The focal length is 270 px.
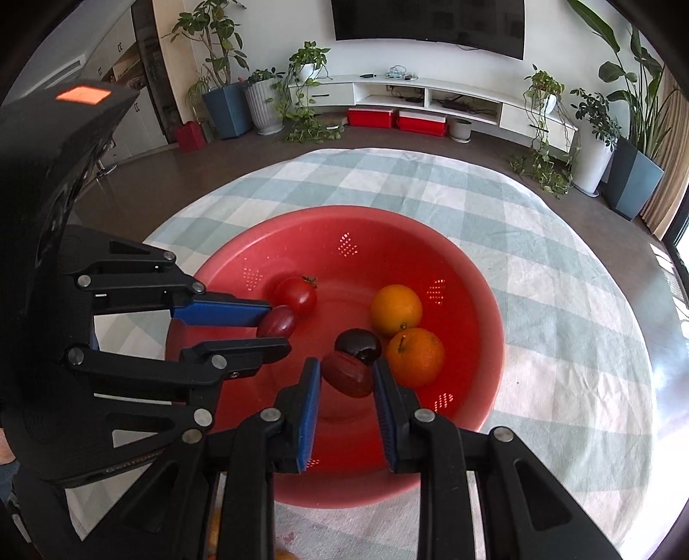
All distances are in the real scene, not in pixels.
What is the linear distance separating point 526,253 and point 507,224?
49 mm

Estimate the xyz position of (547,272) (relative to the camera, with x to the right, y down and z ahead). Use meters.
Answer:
(0.206, -0.027, 0.211)

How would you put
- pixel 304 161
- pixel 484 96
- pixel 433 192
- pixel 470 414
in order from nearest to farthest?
pixel 470 414 < pixel 433 192 < pixel 304 161 < pixel 484 96

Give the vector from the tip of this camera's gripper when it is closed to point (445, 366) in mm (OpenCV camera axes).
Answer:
(57, 3, 14)

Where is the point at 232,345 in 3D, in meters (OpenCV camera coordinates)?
(-0.051, 0.021, 0.111)

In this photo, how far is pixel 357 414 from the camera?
0.156 metres

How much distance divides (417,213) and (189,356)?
0.856 ft

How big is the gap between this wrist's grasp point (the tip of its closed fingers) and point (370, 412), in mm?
47

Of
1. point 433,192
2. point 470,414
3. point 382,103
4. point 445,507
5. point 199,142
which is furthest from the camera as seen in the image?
point 199,142

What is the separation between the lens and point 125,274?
9.6 cm

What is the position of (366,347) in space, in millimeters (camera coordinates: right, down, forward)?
(13, 30, 162)

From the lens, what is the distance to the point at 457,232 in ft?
0.828

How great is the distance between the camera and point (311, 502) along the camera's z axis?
0.266ft

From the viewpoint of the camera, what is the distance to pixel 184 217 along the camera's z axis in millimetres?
323

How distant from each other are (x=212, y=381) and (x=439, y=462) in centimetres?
8.4

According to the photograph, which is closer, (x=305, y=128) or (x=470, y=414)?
(x=470, y=414)

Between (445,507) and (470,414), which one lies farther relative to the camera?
(470,414)

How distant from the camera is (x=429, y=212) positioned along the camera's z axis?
0.276 metres

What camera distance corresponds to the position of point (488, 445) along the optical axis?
6.3 centimetres

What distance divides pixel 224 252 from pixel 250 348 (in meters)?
0.093

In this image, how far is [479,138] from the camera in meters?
1.576

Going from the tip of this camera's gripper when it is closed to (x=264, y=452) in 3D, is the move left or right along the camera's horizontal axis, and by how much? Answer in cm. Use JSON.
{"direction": "left", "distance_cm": 2.3}

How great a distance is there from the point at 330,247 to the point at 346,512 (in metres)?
0.192

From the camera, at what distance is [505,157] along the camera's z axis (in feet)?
4.563

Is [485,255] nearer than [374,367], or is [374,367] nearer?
[374,367]

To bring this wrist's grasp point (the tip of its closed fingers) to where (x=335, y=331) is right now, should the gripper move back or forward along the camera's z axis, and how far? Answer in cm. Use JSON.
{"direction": "forward", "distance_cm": 6.6}

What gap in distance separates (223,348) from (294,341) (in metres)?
0.088
